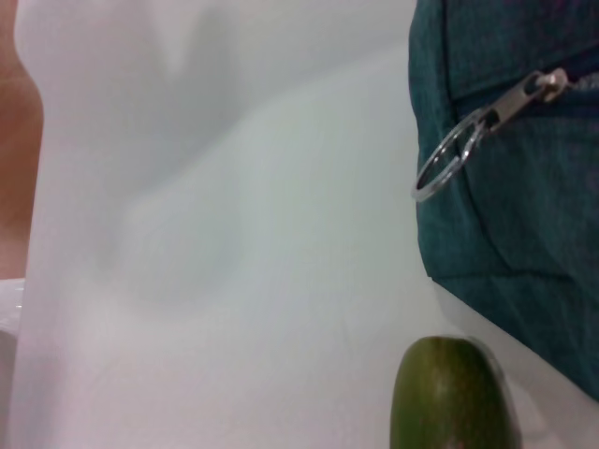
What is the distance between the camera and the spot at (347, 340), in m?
Measured from the camera, the spot at (347, 340) is 0.258m away.

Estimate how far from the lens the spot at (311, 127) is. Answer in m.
Measured from the camera, the spot at (311, 127) is 0.292m away.

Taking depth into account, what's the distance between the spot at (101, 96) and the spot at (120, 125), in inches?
The distance from the spot at (101, 96) to the spot at (120, 125) is 0.8in.

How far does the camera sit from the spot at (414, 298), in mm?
Measured from the camera, the spot at (414, 298) is 262mm away.

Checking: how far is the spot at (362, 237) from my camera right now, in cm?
The camera is separated from the spot at (362, 237) by 27.3cm.

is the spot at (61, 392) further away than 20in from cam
no

